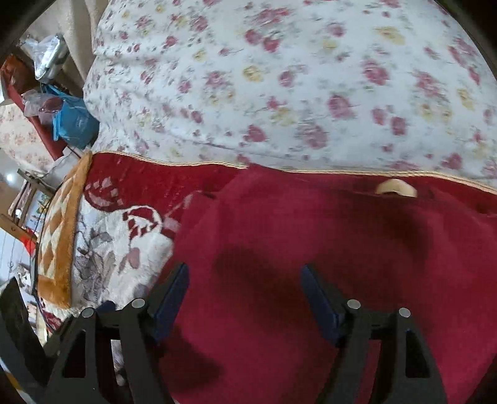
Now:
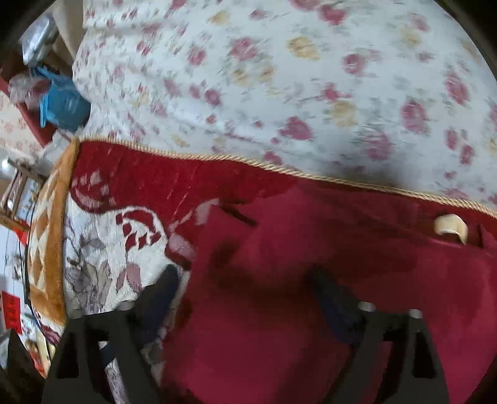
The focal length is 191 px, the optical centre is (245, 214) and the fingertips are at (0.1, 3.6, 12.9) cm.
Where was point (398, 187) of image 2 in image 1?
[344, 169]
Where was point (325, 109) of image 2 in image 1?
[271, 115]
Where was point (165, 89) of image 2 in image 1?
[163, 112]
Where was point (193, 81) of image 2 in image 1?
[182, 105]
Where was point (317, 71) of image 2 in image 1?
[262, 89]
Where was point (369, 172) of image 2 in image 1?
[314, 159]
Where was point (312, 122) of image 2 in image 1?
[264, 127]
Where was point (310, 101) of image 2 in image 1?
[260, 111]
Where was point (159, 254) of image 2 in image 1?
[155, 235]
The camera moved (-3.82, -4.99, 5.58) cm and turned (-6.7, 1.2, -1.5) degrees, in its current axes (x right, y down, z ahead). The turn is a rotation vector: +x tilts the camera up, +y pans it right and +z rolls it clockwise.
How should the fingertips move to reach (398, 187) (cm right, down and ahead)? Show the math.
Same point in image 1: (344, 169)
Lens distortion: too large to triangulate
Depth ≈ 14.5 cm
Right of the camera ≈ 15.5 cm
Down from the camera ≈ -2.6 cm
From the fingertips = (right, down, depth) - fingertips = (15.5, -2.6, 14.5) - (0.1, 3.6, 12.9) = (15.4, -6.2, 1.6) cm
Between the fingers? no
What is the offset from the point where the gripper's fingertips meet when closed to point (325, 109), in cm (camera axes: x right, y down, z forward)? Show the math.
Same point in image 1: (271, 115)
Lens distortion: too large to triangulate
Depth ≈ 13.7 cm
Right of the camera ≈ 6.9 cm
Down from the camera ≈ -9.1 cm
From the fingertips = (right, down, depth) - fingertips = (6.9, -9.1, 13.7) - (0.1, 3.6, 12.9) = (6.8, -12.7, 0.8) cm
Between the fingers? no
